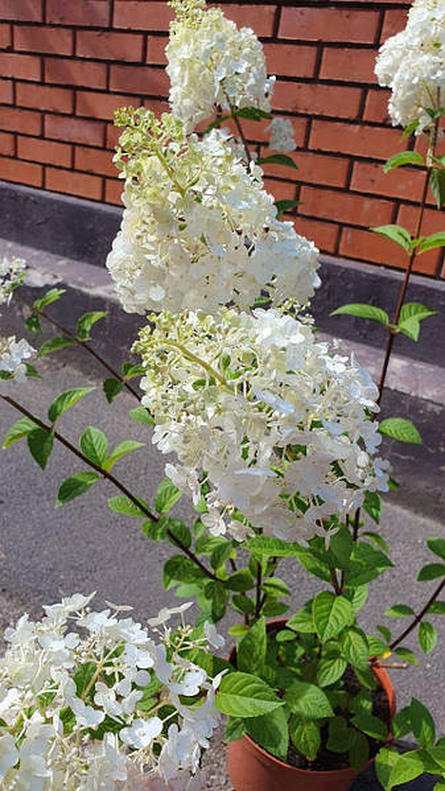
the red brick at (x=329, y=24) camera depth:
100.3 inches
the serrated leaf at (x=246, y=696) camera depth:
49.4 inches
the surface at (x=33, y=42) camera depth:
126.5 inches
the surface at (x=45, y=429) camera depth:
64.7 inches
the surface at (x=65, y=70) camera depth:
124.2 inches
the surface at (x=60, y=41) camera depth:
122.8 inches
